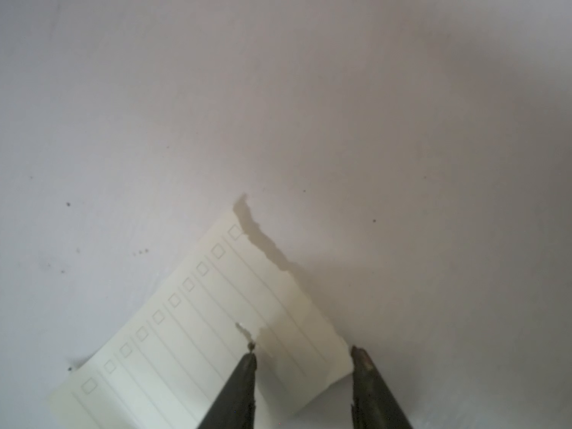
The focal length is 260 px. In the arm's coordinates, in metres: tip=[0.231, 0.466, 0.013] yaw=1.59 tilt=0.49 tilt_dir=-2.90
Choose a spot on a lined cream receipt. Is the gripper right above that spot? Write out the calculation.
Lined cream receipt: at (204, 339)
Going straight down, the gripper lands at: (301, 363)
Error right in the image ~ -0.039 m
Error up in the image ~ 0.007 m
Image right, in the arm's axes = (cos(yaw), sin(yaw)) = (cos(1.59), sin(1.59)) = (-0.019, 1.000)
Image up, in the arm's axes = (-sin(yaw), cos(yaw)) = (-1.000, -0.019)
Move = error right * image right + error up * image up = -0.039 * (-0.019, 1.000) + 0.007 * (-1.000, -0.019) = (-0.006, -0.039) m
Target = tip + move = (0.231, 0.466) + (-0.006, -0.039) = (0.225, 0.427) m
Length of the move = sqrt((-0.006)**2 + (-0.039)**2) = 0.039 m
Lined up (within 0.02 m)? 0.039 >= 0.02, so no
